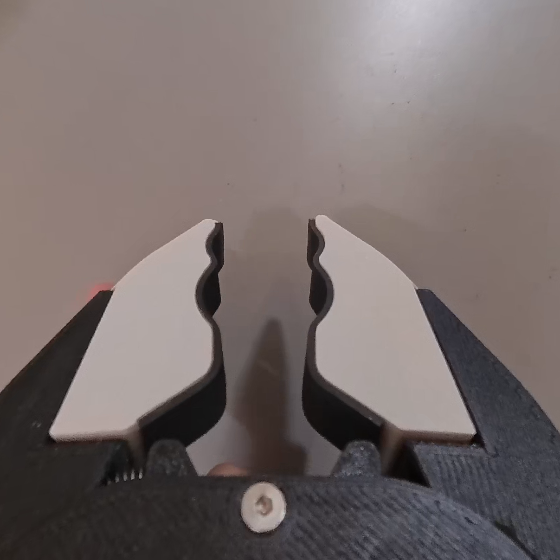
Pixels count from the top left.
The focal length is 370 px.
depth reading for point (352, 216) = 176 millimetres
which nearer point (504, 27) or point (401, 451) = point (401, 451)
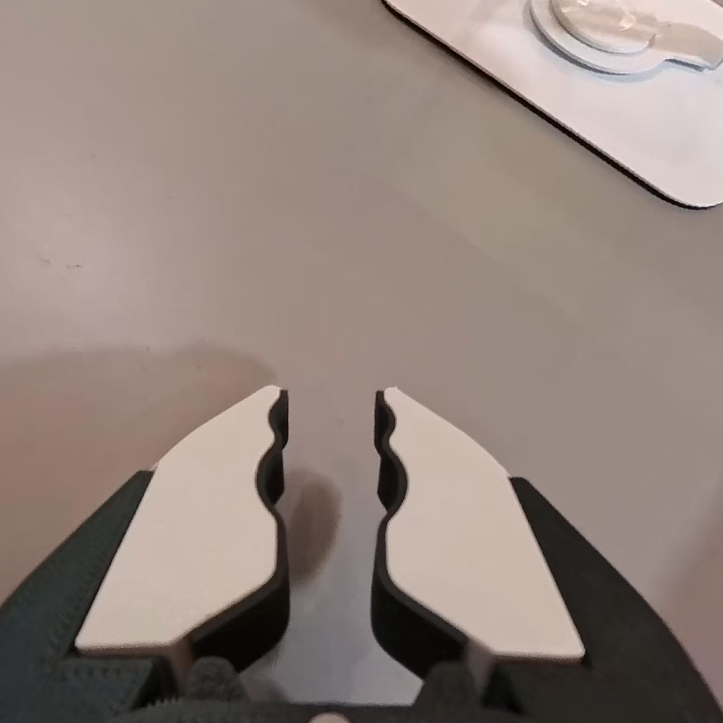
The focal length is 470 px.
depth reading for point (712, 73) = 309 millimetres
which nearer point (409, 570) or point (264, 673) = point (409, 570)
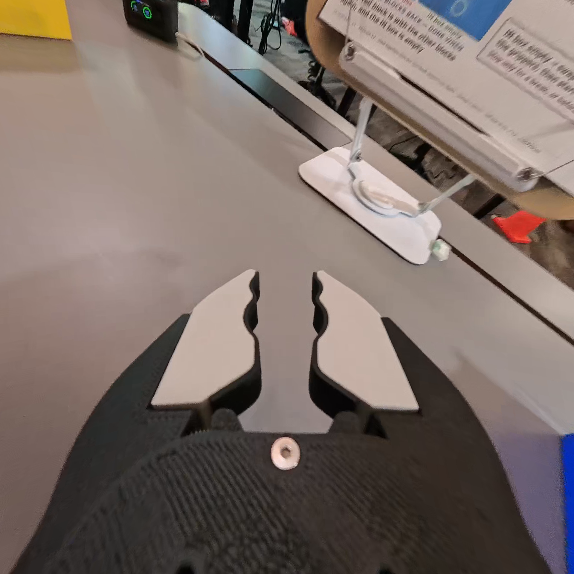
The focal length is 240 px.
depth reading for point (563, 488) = 219 millimetres
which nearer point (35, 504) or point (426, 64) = point (35, 504)
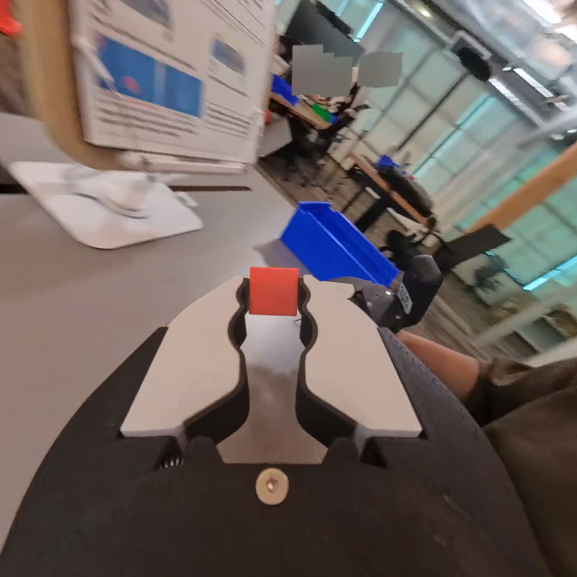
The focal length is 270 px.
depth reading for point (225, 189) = 705 millimetres
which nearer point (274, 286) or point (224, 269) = point (274, 286)
